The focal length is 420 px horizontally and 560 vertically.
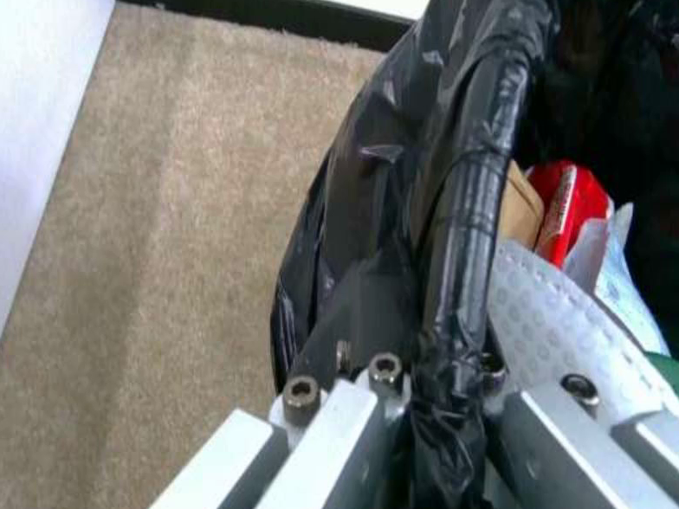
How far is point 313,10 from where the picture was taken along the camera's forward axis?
2.104 feet

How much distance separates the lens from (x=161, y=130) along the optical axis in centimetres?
55.2

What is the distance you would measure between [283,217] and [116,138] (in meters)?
0.215

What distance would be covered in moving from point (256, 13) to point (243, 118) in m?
0.146

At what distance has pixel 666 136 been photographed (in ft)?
0.604

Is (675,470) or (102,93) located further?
(102,93)

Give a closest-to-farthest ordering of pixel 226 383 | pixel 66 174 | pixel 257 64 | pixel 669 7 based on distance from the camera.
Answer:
pixel 669 7
pixel 226 383
pixel 66 174
pixel 257 64

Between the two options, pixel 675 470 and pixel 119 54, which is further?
pixel 119 54

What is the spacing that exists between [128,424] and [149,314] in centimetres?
8.6

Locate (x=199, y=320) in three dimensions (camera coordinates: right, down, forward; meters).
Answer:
(-0.148, 0.053, 0.463)

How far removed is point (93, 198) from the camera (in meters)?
0.499

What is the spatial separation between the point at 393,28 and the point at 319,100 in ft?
0.497

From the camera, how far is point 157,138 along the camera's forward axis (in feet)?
1.788

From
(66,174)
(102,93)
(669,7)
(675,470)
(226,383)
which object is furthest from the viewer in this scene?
(102,93)

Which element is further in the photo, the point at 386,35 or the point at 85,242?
the point at 386,35

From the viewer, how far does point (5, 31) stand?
16.12 inches

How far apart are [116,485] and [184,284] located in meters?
0.159

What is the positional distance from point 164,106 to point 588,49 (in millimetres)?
516

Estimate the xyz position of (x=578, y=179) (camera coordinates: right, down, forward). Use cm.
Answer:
(11.0, -2.6, 18.7)

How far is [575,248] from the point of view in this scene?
0.176 m

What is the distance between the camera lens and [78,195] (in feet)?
1.631

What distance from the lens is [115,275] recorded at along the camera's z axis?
1.535 ft

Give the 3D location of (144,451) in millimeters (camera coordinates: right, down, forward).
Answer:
(-182, 139, 406)
